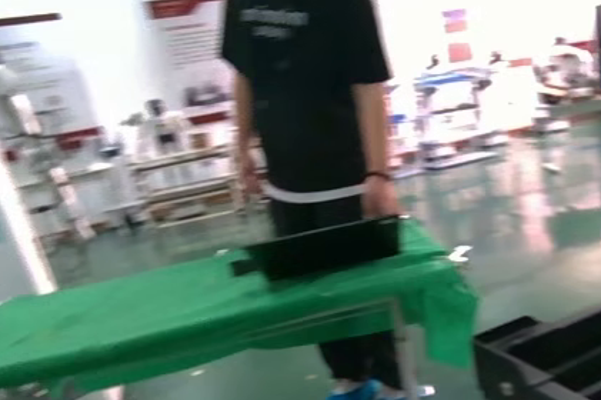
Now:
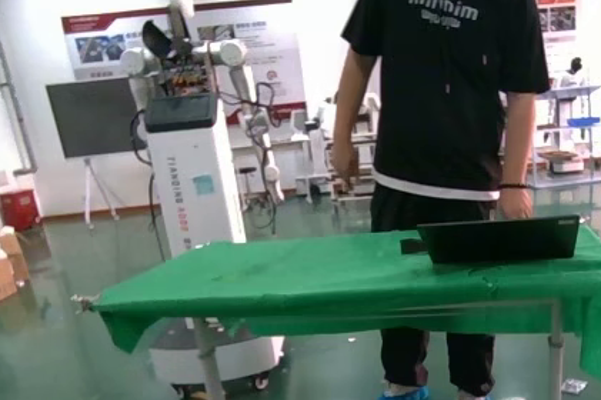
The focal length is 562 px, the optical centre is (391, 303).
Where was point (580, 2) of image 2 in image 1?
hidden
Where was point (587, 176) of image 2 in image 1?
[404, 170]
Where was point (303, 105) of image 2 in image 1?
[96, 130]
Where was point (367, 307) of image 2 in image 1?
[206, 339]
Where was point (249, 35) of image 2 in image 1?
[15, 57]
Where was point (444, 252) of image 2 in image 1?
[277, 268]
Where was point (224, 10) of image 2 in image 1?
out of view
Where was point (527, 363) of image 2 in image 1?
hidden
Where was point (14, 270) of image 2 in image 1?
out of view
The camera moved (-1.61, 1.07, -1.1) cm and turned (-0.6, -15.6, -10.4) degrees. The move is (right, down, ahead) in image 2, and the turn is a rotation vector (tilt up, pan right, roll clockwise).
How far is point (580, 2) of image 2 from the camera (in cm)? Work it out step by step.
In image 1: hidden, so can't triangulate
Depth by eye ~ 598.4 cm
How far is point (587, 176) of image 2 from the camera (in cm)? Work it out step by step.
In image 1: (404, 170)
Lens distortion: small
Corrected for the turn = (404, 170) rotated by (0.6, 15.6, 10.4) degrees = (588, 176)
Parallax in x = 588 - 587 = 1 px, too small to triangulate
Depth by eye ~ 631.2 cm
